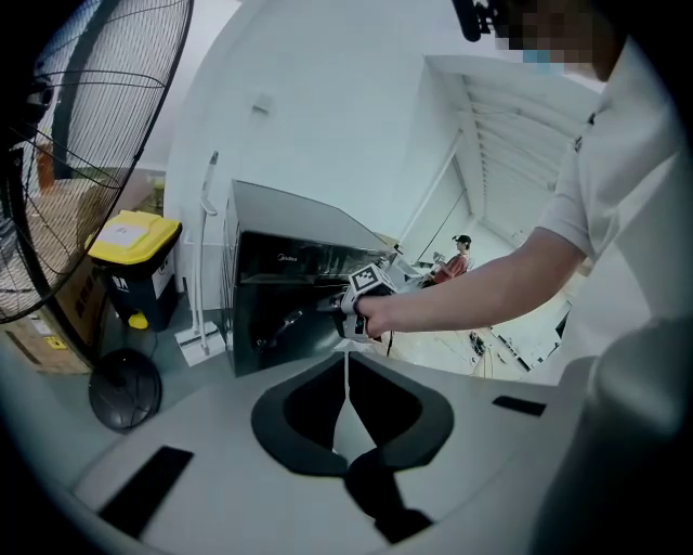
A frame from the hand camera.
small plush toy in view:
No
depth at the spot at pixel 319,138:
813 mm
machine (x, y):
283,293
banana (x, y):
No banana visible
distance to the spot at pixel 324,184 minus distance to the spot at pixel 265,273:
702 mm
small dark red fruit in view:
No
